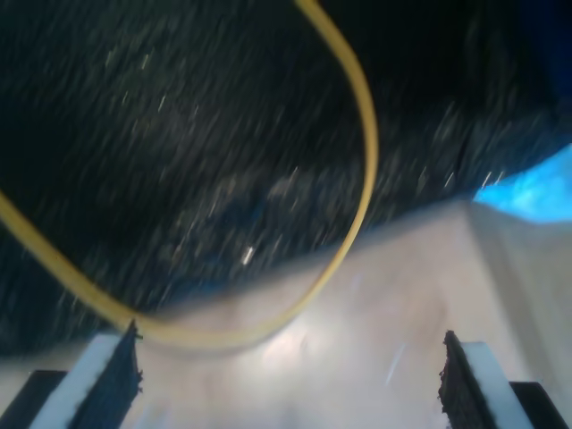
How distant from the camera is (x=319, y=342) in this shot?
0.391 metres

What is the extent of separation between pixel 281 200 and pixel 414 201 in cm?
10.2

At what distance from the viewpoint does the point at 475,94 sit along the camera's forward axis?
0.439 m

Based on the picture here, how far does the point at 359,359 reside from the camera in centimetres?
39.0

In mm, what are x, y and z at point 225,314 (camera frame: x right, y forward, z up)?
(-48, 389, -73)

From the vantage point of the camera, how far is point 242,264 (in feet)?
1.283

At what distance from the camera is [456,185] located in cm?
42.2

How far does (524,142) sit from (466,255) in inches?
4.07

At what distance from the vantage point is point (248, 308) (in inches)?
15.40

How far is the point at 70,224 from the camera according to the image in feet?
1.261

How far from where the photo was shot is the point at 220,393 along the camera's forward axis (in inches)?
14.77

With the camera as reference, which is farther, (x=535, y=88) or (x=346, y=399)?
(x=535, y=88)

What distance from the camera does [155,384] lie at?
37.2 centimetres

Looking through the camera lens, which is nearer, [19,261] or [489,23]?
[19,261]

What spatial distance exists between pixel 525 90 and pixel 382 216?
161 millimetres

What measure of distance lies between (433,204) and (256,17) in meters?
0.205

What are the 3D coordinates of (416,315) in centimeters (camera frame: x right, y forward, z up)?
(9.2, 40.3, -7.6)

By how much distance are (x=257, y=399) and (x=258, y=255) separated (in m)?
0.100

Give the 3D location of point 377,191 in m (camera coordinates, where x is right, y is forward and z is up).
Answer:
(0.065, 0.415, 0.016)

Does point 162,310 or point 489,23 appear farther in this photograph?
point 489,23

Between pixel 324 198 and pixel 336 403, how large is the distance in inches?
5.75
